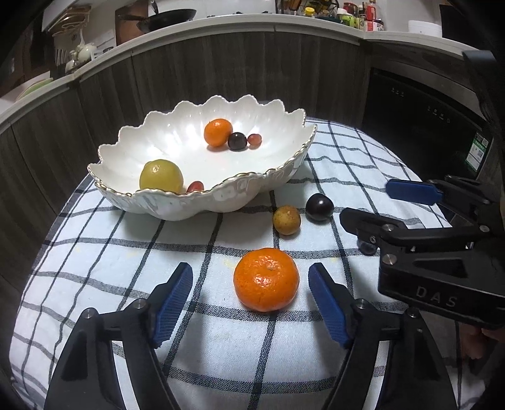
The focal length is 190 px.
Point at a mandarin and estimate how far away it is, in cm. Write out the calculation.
Position in the image: (265, 276)
Endpoints: (234, 287), (298, 272)
Apparent size = √((298 − 234)² + (287 − 272)²) = 66 px
Actual size ≈ 4.2 cm
Depth = focal length × actual size ÷ apparent size = 190 × 4.2 ÷ 66 = 12.1 cm
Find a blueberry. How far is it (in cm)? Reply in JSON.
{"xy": [237, 141], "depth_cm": 26.6}
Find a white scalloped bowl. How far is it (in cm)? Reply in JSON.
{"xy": [174, 130], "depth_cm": 30.0}
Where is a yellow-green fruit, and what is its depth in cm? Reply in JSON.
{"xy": [160, 174], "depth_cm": 17.3}
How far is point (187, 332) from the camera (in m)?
0.12
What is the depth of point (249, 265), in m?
0.12
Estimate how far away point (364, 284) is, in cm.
13.2
